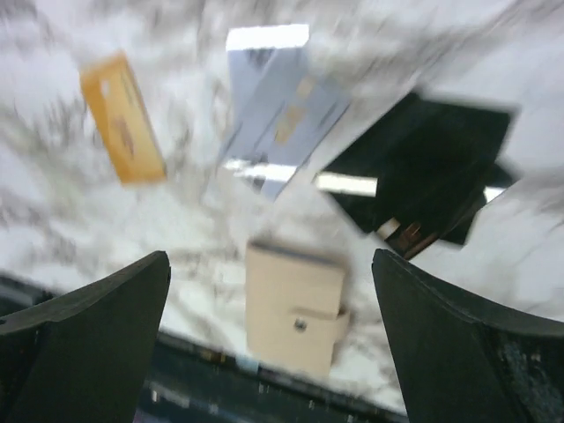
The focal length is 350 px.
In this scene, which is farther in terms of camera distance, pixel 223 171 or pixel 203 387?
pixel 203 387

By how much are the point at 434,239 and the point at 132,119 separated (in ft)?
0.79

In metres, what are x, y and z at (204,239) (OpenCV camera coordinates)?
(-0.068, 0.022, 0.293)

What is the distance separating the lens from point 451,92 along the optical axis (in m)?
0.19

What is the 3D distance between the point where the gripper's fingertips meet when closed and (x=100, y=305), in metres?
0.07

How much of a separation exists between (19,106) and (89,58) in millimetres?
108

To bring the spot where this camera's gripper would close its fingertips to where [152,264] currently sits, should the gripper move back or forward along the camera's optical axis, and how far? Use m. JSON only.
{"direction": "back", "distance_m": 0.020}

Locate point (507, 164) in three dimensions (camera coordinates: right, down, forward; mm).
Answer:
(122, -27, 188)

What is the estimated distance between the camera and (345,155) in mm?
220

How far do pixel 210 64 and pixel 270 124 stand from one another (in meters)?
0.06

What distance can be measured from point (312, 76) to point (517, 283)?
0.18 m

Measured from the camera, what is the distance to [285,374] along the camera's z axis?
32.5 centimetres

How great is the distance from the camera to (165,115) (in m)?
0.26

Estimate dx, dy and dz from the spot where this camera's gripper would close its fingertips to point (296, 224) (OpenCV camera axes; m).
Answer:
(0.015, -0.012, 0.104)

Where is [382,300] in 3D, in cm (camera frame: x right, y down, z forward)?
(3.8, 3.4, 13.4)

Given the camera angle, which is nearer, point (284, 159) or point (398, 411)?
point (284, 159)

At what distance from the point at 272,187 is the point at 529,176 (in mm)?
155

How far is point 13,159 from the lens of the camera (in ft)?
1.15

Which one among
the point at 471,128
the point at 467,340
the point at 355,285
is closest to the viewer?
the point at 467,340

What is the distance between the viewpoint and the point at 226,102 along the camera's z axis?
23.8 cm

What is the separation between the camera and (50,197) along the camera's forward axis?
1.149 feet

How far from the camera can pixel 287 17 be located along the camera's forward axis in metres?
0.20

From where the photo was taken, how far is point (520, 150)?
0.18m

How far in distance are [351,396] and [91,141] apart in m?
0.32

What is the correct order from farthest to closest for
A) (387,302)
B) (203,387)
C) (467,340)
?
1. (203,387)
2. (387,302)
3. (467,340)

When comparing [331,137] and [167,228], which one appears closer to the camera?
[331,137]

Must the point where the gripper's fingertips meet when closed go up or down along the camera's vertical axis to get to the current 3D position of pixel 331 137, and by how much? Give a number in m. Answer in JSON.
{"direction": "up", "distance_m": 0.068}
